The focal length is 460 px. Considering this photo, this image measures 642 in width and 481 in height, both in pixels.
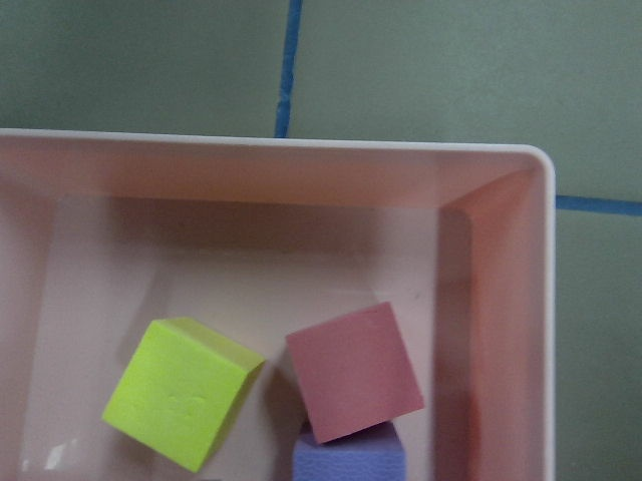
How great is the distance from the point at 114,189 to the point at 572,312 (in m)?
0.331

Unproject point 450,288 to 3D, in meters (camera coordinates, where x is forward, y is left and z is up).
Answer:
(0.323, -0.090, -0.034)

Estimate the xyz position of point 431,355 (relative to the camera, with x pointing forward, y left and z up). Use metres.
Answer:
(0.317, -0.075, -0.080)

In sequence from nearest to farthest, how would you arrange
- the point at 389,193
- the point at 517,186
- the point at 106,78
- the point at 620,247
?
the point at 517,186
the point at 389,193
the point at 620,247
the point at 106,78

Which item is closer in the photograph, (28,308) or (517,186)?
(517,186)

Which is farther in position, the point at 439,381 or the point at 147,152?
the point at 439,381

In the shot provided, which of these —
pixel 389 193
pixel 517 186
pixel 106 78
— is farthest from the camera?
pixel 106 78

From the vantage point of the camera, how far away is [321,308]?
1.064 feet

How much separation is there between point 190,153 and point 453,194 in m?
0.165

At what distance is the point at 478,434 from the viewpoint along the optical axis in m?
0.299

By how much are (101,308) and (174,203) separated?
0.090 metres

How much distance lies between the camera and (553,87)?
34.6cm

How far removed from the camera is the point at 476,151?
23.3 cm

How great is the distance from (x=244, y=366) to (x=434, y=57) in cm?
26.3

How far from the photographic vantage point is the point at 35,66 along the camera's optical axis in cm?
36.3

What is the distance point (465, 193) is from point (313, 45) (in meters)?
0.168

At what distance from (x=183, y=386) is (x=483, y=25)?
0.333 metres

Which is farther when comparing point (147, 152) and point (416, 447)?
point (416, 447)

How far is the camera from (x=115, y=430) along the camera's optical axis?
0.317 metres

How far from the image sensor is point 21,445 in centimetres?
31.7

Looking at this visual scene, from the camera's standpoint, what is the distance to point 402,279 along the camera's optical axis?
326 millimetres

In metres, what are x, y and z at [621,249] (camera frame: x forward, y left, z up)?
(0.326, -0.211, -0.007)

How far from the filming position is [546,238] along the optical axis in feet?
0.741
